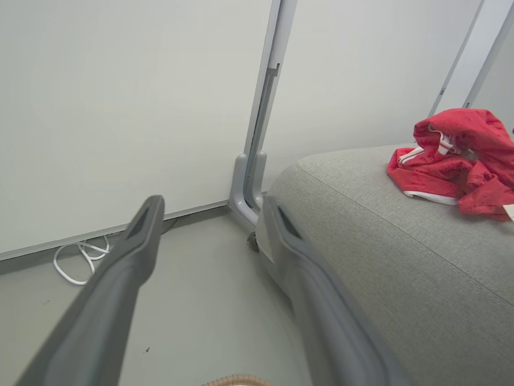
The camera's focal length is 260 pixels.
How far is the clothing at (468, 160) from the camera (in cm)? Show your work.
Actual size ≈ 15.3 cm
Edges: (454, 205), (485, 110)
Size in pixels = √((485 - 454)² + (205 - 110)²) = 100 px
Depth = focal length × actual size / size in pixels = 260 × 15.3 / 100 = 39.8 cm
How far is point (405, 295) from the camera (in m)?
0.342
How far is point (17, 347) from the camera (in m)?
0.468
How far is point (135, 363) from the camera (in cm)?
47.6
